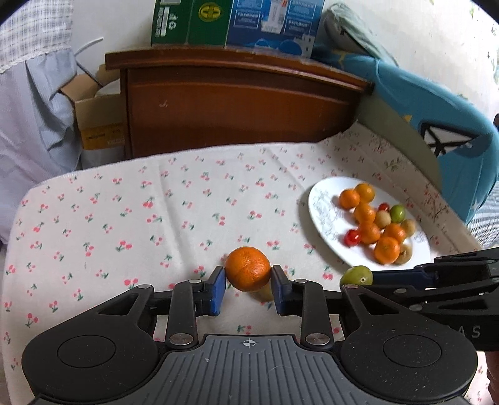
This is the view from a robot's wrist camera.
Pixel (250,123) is 28 mm above the tabletop.
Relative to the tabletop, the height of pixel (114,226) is 0 mm.
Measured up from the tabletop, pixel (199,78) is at 108 mm.
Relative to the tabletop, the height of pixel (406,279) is 84 mm.
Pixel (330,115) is 67 mm above the tabletop.
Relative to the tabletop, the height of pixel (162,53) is 152 mm.
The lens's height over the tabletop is 196 mm.
